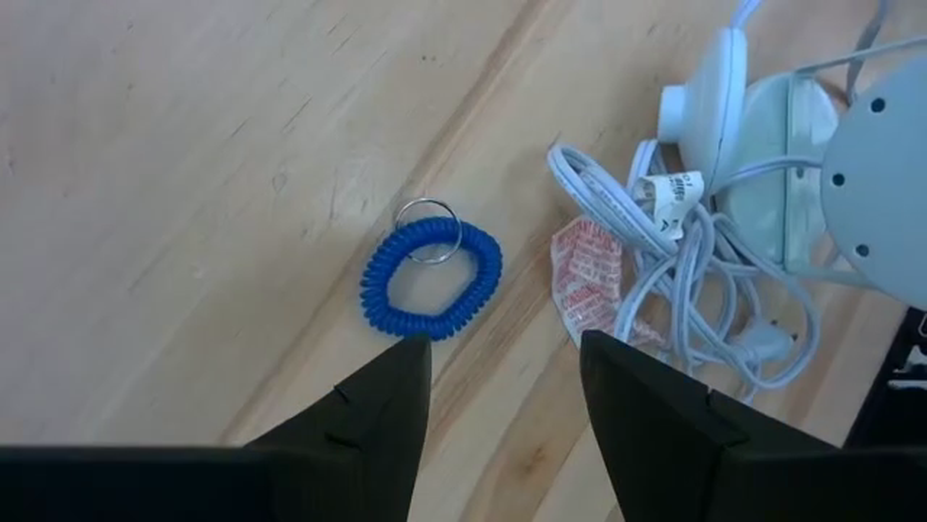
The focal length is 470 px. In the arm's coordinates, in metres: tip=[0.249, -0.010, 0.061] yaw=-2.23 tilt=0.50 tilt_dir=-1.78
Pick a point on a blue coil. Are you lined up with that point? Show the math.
Blue coil: pixel (432, 231)
Spot straight below the gripper: (409, 292)
Offset right in the picture ≈ 0.006 m
Offset up in the picture ≈ 0.023 m
Picture right, in the arm's axes = (cos(yaw), sin(yaw)) = (cos(-2.23), sin(-2.23)) = (-0.612, -0.790)
Picture up, in the arm's axes = (-sin(yaw), cos(yaw)) = (0.790, -0.612)
Move = offset right · picture right + offset up · picture up = 0.006 · (-0.612, -0.790) + 0.023 · (0.790, -0.612) = (0.014, -0.019) m
Target = tip + move = (0.249, -0.010) + (0.014, -0.019) = (0.263, -0.029) m
Distance to move = √(0.014² + (-0.019)²) = 0.024 m
Lined up (within 0.02 m)? 0.024 ≥ 0.02, so no
